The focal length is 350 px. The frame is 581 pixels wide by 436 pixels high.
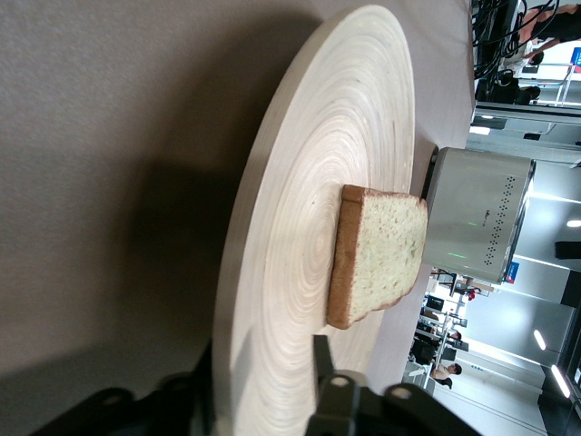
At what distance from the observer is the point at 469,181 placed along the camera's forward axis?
65.6 centimetres

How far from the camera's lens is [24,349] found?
0.366 ft

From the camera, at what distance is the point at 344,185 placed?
257 millimetres

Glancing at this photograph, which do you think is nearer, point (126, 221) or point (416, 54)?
point (126, 221)

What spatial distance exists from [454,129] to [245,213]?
968mm

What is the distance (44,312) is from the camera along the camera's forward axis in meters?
0.114

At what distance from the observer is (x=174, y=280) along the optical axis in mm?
163

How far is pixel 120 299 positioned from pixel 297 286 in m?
0.105

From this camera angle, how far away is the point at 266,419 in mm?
186

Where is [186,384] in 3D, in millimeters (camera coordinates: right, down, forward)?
(-36, 55, 117)

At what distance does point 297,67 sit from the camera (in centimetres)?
13.8

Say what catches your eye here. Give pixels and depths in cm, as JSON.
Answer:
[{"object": "toaster", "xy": [477, 214], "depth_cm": 65.3}, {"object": "bread", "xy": [381, 250], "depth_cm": 31.2}, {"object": "plate", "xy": [300, 182], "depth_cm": 19.1}]

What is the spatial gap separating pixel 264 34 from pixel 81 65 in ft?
0.323

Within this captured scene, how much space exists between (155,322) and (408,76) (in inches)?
10.01

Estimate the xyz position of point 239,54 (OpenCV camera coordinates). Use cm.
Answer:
(-2.6, -7.9, 16.5)

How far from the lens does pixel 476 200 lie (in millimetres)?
652

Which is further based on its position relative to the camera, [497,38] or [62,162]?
[497,38]

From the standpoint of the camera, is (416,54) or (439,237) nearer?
(416,54)
